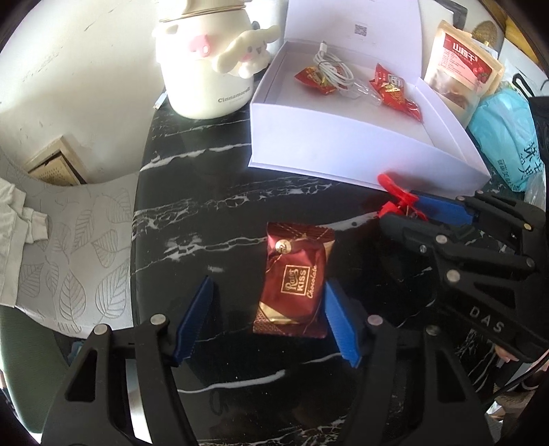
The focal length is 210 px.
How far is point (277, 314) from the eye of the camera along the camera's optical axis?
0.351ft

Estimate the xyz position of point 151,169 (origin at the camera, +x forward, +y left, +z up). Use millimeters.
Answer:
(168, 106, 47)

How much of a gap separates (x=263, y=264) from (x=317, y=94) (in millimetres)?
218

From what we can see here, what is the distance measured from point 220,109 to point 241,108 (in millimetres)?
37

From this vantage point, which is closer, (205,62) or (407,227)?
(407,227)

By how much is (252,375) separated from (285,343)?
0.028 metres

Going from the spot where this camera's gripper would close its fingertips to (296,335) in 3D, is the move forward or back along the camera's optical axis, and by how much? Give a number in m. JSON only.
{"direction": "back", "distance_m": 0.027}

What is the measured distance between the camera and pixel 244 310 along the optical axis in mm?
115

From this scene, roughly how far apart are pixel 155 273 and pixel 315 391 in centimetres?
12.5

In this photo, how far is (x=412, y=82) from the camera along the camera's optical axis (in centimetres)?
21.8

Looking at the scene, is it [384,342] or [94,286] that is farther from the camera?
[94,286]

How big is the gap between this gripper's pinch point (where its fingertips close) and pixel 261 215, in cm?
4.1

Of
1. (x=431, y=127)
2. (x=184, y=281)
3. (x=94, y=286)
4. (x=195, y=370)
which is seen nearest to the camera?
(x=195, y=370)

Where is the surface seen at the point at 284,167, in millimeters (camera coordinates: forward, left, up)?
(162, -13, 42)

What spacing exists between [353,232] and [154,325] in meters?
0.132

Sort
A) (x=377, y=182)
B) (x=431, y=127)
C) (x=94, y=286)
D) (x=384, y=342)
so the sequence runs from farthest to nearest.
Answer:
(x=94, y=286)
(x=431, y=127)
(x=377, y=182)
(x=384, y=342)

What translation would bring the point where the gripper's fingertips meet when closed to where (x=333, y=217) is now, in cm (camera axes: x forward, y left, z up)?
(1.5, -4.7, 3.7)

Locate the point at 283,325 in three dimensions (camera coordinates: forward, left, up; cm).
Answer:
(10.5, -0.9, -5.7)

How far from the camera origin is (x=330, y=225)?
142mm

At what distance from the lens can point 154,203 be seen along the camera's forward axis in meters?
0.150

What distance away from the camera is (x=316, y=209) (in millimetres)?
148

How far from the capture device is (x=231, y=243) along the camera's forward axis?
135 millimetres

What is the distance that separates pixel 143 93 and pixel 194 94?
0.407 m

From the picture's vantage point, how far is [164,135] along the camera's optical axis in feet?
0.627

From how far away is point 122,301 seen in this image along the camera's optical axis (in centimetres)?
36.0

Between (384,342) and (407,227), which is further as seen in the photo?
(407,227)

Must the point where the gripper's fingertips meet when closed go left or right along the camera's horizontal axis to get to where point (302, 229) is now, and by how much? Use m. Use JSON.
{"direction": "right", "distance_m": 0.021}
